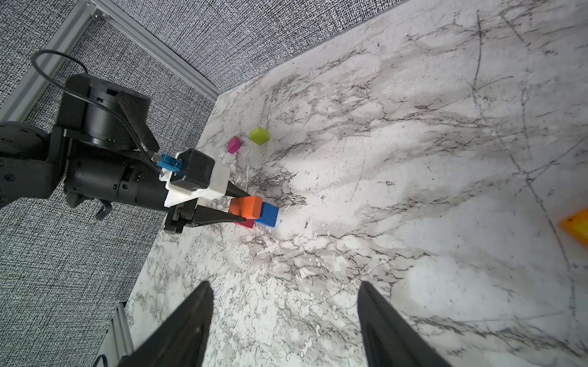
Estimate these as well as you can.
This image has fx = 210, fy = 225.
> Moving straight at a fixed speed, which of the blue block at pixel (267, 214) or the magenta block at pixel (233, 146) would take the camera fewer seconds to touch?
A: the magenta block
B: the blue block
B
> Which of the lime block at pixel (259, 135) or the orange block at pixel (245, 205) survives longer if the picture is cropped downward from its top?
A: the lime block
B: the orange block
B
